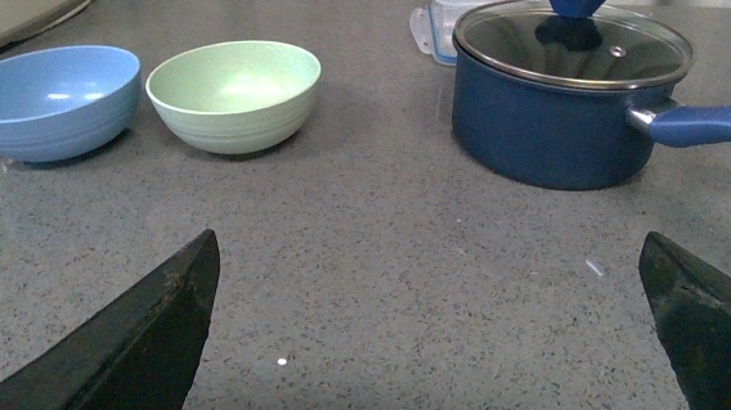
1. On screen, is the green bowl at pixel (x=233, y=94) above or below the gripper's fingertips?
The green bowl at pixel (x=233, y=94) appears above the gripper's fingertips in the photo.
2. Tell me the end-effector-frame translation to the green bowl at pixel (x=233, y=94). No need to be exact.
It's 14 centimeters to the left, 13 centimeters down and 34 centimeters forward.
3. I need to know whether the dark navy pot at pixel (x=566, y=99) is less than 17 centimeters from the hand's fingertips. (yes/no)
no
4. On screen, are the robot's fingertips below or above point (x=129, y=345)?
The robot's fingertips appear above point (x=129, y=345) in the picture.
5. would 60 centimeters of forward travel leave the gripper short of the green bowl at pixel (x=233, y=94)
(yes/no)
no
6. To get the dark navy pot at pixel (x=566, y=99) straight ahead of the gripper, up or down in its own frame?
Move the gripper down.
